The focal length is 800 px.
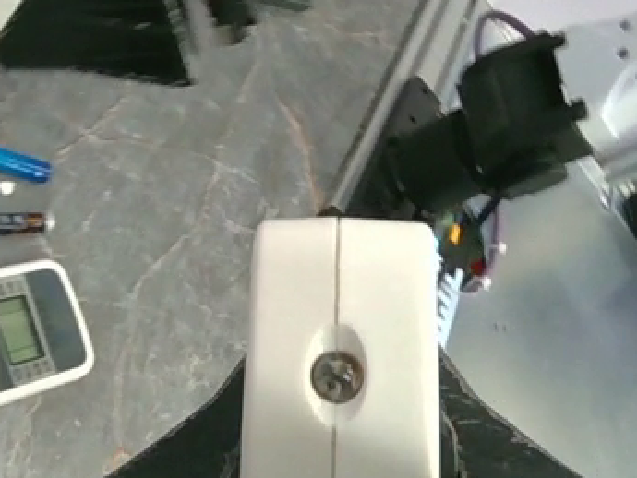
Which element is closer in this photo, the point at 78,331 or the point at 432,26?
the point at 78,331

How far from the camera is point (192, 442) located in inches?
3.62

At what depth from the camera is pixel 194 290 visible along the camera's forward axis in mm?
422

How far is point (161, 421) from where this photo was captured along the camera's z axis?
15.02 inches

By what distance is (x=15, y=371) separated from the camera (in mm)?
323

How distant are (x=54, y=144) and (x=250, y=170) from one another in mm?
126

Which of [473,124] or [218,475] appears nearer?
[218,475]

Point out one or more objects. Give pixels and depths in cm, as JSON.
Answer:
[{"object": "dark battery", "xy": [0, 222], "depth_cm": 34.9}]

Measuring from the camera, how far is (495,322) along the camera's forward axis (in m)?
0.616

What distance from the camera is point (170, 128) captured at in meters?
0.447

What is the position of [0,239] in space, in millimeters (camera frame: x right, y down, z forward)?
(-139, 0, 356)

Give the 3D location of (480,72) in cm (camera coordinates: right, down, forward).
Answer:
(10.3, -10.5, 49.7)

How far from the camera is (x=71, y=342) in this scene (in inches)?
13.55

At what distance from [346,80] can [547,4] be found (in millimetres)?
315

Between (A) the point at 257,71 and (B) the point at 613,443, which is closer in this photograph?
(A) the point at 257,71

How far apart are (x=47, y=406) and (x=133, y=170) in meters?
0.132

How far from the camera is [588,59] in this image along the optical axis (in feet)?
1.523

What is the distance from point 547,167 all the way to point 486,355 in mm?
168
